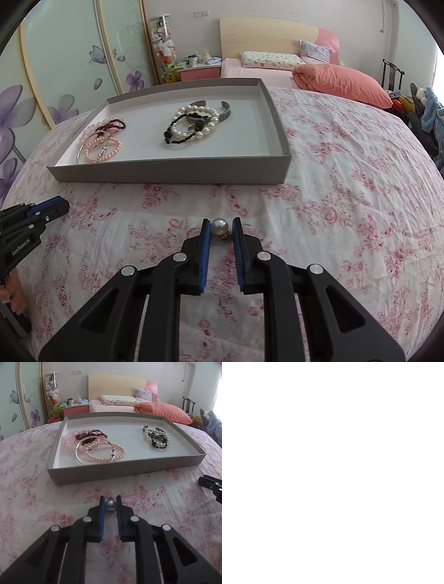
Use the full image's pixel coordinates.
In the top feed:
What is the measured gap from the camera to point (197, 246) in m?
0.09

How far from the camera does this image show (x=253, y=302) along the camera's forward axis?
92 millimetres

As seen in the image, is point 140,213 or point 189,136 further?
point 189,136

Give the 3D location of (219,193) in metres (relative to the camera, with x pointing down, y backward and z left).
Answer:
(0.011, -0.151, 0.002)

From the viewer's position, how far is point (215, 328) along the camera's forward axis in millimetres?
82

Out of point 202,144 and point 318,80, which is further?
point 318,80

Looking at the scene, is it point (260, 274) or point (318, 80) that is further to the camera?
point (318, 80)

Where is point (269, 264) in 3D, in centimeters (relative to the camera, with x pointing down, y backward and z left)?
(3.8, -7.0, -2.2)

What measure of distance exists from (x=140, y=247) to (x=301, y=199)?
144 millimetres

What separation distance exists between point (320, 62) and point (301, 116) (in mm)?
1967

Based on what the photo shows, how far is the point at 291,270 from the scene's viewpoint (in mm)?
71

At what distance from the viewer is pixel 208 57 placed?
160.0cm

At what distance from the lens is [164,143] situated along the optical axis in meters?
0.20

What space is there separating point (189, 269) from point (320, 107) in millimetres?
317

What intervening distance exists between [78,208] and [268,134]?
0.808 feet

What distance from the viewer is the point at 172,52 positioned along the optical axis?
1537 millimetres

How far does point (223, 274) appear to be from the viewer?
106 mm
